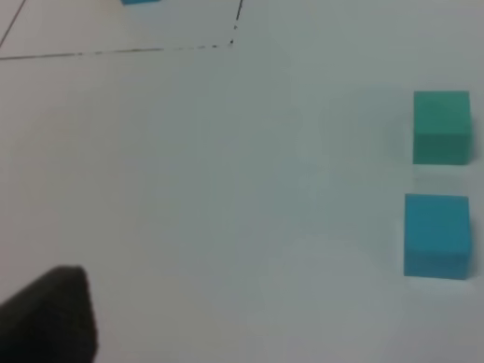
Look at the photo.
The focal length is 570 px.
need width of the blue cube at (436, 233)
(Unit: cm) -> 4.0
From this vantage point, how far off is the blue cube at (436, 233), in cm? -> 36.0
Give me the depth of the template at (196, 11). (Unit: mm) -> 590
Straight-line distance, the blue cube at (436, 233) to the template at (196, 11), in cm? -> 35.8
